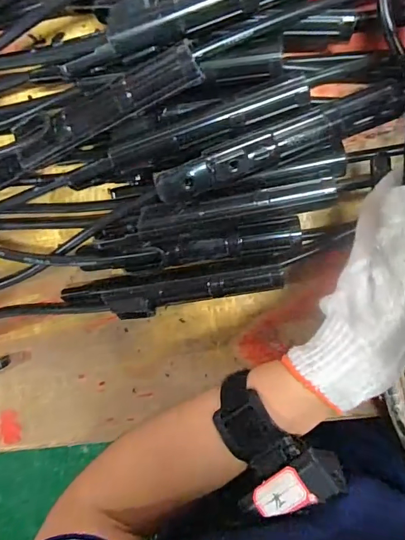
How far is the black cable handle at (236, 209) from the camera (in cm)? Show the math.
Edges: (136, 225), (337, 189)
Physical size ≈ 15.8 cm
Apparent size = √((337 - 136)² + (225 - 189)²) = 204 px
Focal length ≈ 430 px
Distance = focal length · physical size / apparent size = 430 · 15.8 / 204 = 33.3 cm
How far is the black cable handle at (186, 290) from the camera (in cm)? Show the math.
Edges: (66, 303), (285, 280)
Physical size ≈ 19.1 cm
Apparent size = √((285 - 66)² + (303 - 280)²) = 220 px
Distance = focal length · physical size / apparent size = 430 · 19.1 / 220 = 37.3 cm
